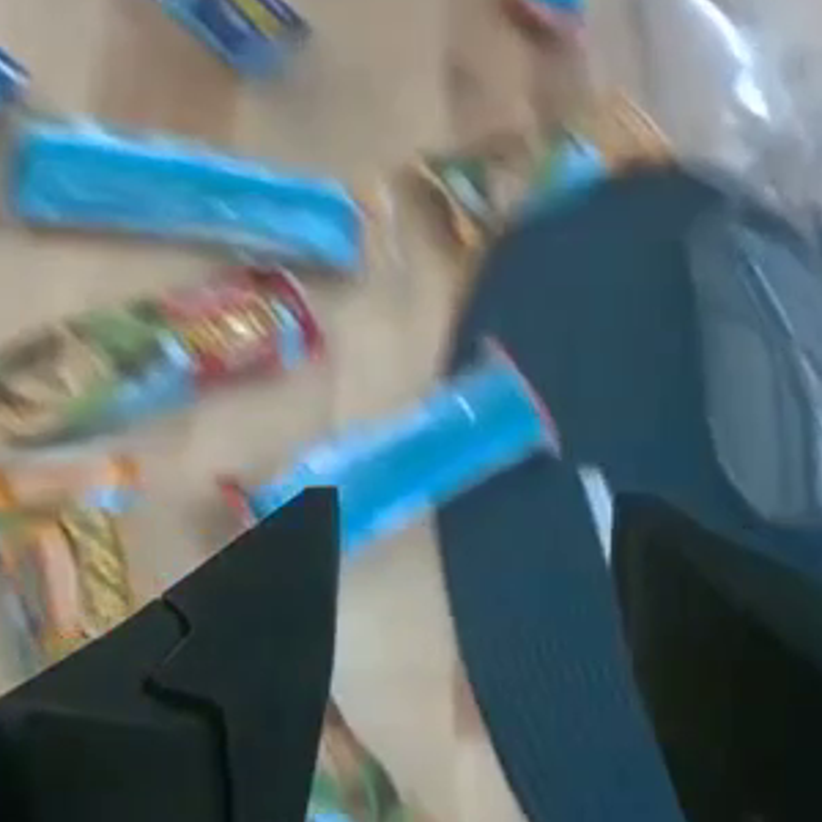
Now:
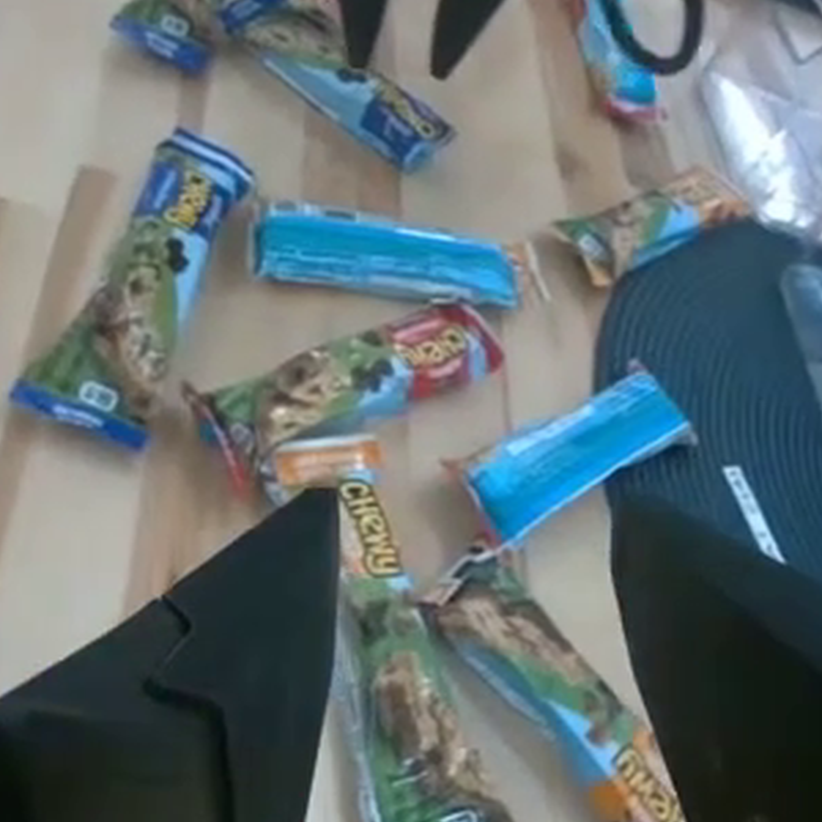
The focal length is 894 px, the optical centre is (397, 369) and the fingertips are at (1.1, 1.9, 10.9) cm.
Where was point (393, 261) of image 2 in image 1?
[199, 205]
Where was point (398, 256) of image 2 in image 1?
[207, 198]
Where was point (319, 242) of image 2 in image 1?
[99, 176]
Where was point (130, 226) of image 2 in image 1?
out of view
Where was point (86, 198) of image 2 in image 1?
out of view
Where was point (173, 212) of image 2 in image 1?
out of view
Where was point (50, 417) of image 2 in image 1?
out of view
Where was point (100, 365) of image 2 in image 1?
out of view
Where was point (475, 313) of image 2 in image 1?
[295, 280]
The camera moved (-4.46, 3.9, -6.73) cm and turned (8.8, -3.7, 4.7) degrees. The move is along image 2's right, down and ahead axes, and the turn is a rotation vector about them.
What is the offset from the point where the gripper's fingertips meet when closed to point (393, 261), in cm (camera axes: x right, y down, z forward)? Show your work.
Match in image 1: (199, 205)
Lens distortion: small
With the camera's turn undone = (199, 205) rotated by (-8.8, 3.7, -4.7) degrees = (254, 359)
Parallax in x = 254 − 393 = -139 px
Pixels from centre = 254 − 397 = -143 px
Depth = (focal length × move right − pixels from centre × move ahead) ÷ parallax = (894 × (-4.46) − (-143) × (-6.73)) ÷ (-139) = (-3987.24 − 962.39) ÷ (-139) = -4949.63 ÷ (-139) = 35.6 cm
Right of the camera = (x − centre x) × depth ÷ focal length = (393 − 397) × 35.6 ÷ 894 = -0.2 cm
Down from the camera = (y − centre y) × depth ÷ focal length = (261 − 369) × 35.6 ÷ 894 = -4.3 cm
Offset = (right, down, depth) − fingertips = (-0.2, -4.3, 35.6) − (1.1, 1.9, 10.9) = (-1.3, -6.2, 24.7) cm
Between the fingers? no
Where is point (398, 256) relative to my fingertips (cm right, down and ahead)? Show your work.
Match in image 1: (207, 198)
Lens distortion: small
With the camera's turn undone = (207, 198) rotated by (-8.8, 3.7, -4.7) degrees = (262, 352)
Parallax in x = 262 − 398 = -136 px
Pixels from centre = 262 − 397 = -135 px
Depth = (focal length × move right − pixels from centre × move ahead) ÷ parallax = (894 × (-4.46) − (-135) × (-6.73)) ÷ (-136) = (-3987.24 − 908.55) ÷ (-136) = -4895.79 ÷ (-136) = 36.0 cm
Right of the camera = (x − centre x) × depth ÷ focal length = (398 − 397) × 36.0 ÷ 894 = 0.0 cm
Down from the camera = (y − centre y) × depth ÷ focal length = (256 − 369) × 36.0 ÷ 894 = -4.6 cm
Offset = (right, down, depth) − fingertips = (0.0, -4.6, 36.0) − (1.1, 1.9, 10.9) = (-1.1, -6.5, 25.1) cm
Between the fingers? no
